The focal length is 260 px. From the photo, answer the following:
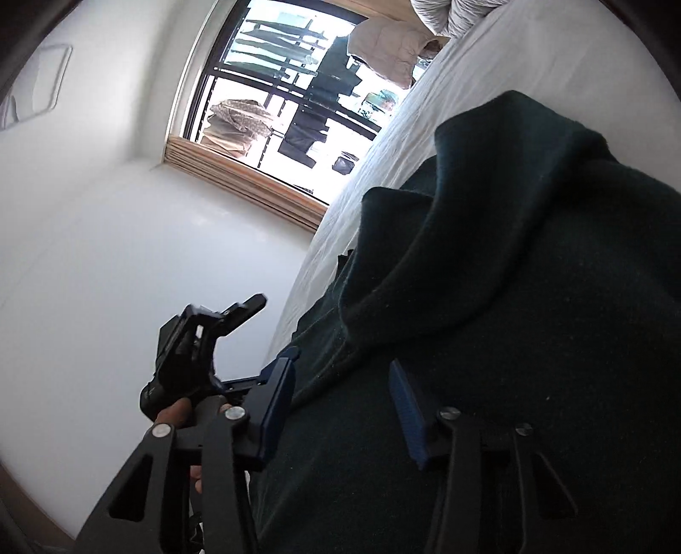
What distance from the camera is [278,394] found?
0.299 feet

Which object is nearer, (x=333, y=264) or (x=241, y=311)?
(x=241, y=311)

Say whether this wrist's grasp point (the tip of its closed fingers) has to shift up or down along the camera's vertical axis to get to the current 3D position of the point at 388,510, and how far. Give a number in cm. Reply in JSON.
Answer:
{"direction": "down", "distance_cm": 6.5}

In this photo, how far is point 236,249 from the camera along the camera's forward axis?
1.85m

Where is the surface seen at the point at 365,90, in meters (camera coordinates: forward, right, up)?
(2.409, 0.275, 2.438)

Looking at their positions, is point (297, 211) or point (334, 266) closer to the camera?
point (334, 266)

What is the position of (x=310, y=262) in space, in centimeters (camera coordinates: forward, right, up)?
(85.5, -10.6, 10.8)

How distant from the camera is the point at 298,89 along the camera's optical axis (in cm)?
176.0

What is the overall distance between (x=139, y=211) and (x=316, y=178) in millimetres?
2320

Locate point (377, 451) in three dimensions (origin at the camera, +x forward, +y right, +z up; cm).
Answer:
(12.6, 1.9, -8.7)

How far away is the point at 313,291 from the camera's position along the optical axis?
0.55 meters

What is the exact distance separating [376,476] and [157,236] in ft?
6.72

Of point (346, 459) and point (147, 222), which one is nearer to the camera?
point (346, 459)

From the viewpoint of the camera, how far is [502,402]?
8.3 centimetres

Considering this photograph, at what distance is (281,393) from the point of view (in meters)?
0.10

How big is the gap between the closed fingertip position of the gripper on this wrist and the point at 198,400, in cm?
17.5

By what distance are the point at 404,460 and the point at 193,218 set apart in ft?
7.27

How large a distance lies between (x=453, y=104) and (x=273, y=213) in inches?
86.86

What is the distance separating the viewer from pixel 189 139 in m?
2.10

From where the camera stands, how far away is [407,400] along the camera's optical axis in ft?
0.29

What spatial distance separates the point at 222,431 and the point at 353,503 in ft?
0.32

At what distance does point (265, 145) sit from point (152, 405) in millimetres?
3402

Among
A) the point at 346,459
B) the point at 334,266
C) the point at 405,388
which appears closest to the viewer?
the point at 405,388

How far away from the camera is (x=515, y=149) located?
11.6 centimetres

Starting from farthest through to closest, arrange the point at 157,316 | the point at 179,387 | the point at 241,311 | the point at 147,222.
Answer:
the point at 147,222 > the point at 157,316 > the point at 241,311 > the point at 179,387

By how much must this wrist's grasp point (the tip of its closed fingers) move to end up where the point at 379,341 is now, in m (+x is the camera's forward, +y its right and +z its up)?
(0.040, 0.023, 0.006)

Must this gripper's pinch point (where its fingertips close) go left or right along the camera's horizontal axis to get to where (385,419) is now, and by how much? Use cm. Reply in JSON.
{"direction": "right", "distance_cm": 2.4}
